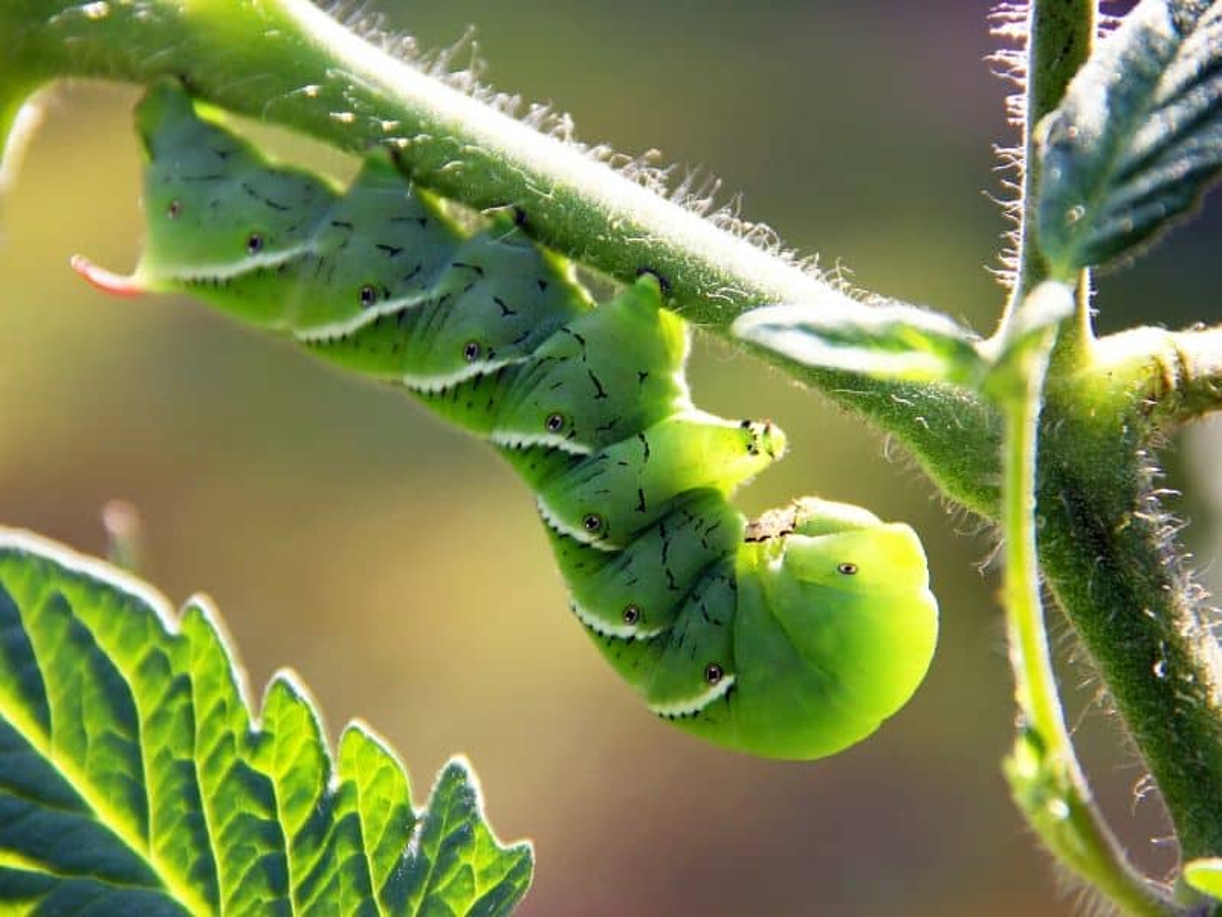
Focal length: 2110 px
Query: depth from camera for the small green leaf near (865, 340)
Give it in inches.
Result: About 5.4in from the camera.
